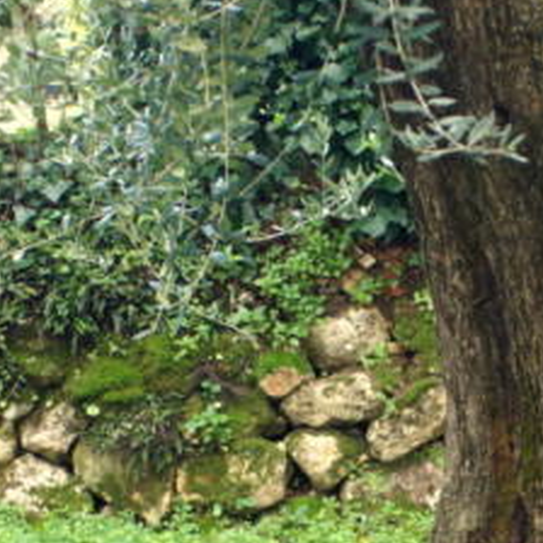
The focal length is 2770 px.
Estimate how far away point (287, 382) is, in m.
10.54
